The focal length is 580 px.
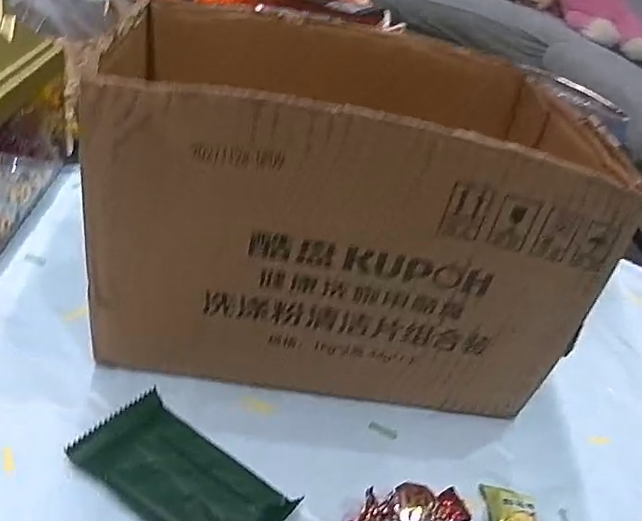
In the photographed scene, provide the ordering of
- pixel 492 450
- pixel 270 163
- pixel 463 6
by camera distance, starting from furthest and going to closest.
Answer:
pixel 463 6, pixel 492 450, pixel 270 163

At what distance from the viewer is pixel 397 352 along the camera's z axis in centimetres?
26.6

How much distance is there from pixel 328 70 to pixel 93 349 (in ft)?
0.68

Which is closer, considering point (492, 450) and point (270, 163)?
point (270, 163)

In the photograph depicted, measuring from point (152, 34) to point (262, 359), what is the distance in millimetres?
194

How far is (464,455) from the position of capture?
0.28 m

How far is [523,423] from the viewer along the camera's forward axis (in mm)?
305

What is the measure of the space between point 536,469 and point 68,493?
23.6 cm

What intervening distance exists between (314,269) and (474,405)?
127 mm

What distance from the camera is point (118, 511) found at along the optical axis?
8.19 inches

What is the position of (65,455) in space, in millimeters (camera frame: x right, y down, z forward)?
(-111, 85, 223)

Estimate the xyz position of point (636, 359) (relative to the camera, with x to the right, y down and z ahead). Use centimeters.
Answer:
(24.4, 5.9, 38.5)

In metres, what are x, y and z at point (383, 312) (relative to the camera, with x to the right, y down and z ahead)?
(0.028, 0.022, 0.251)

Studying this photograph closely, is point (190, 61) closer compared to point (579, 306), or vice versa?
point (579, 306)

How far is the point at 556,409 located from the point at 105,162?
0.28 metres

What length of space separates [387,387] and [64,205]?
254mm

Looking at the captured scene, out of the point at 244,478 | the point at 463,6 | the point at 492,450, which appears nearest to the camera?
the point at 244,478

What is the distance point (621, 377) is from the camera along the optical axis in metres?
0.36

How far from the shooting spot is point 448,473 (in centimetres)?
26.6

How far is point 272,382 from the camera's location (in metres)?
0.28

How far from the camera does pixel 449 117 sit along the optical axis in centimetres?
34.8

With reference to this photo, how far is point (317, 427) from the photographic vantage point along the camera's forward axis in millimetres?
270

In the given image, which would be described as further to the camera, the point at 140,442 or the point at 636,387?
the point at 636,387
